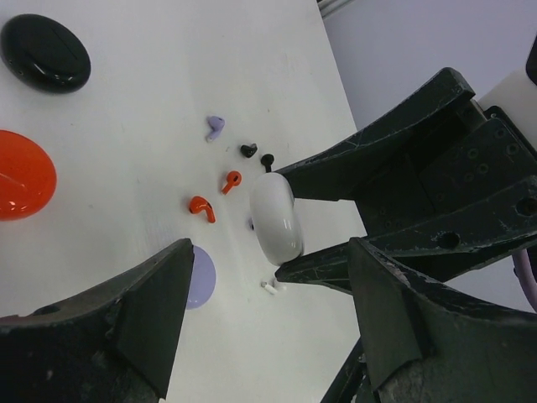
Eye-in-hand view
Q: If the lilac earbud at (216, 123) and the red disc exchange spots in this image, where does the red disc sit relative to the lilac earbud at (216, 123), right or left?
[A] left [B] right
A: B
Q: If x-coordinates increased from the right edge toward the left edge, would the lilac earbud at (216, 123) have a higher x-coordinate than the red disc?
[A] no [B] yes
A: A
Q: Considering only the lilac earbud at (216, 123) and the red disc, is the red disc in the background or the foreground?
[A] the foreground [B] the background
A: A
